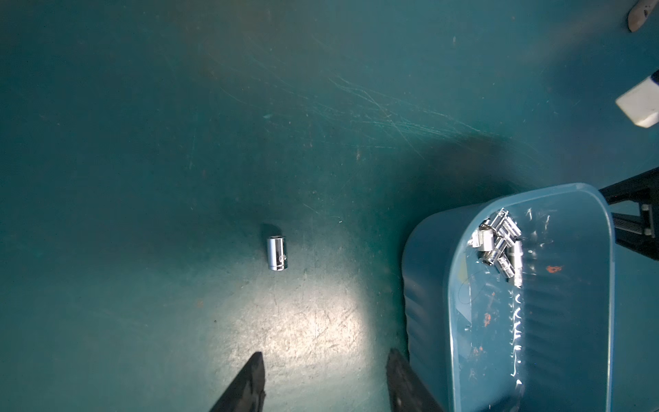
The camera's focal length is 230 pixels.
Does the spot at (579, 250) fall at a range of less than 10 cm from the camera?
No.
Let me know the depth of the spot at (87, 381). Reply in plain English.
Roughly 13.5 cm.
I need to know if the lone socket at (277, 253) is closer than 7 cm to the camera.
No.
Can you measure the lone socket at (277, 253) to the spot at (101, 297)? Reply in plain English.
Around 10.3 cm.
